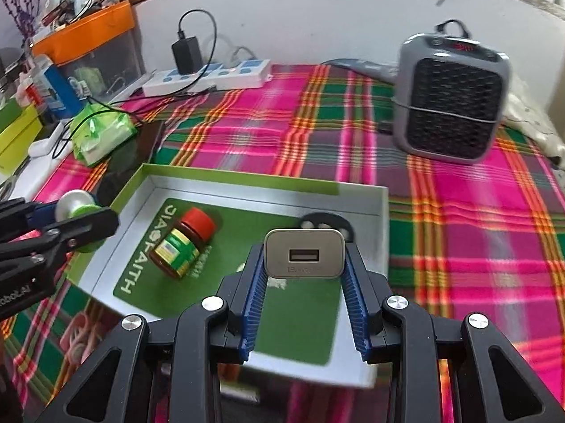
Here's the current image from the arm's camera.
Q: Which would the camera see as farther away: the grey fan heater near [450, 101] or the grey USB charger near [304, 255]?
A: grey fan heater
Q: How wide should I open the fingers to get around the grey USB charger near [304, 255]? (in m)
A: 0.020
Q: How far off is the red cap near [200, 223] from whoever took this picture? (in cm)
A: 21.0
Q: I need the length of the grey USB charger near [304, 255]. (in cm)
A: 3.3
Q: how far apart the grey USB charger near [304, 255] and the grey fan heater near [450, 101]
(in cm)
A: 21.0
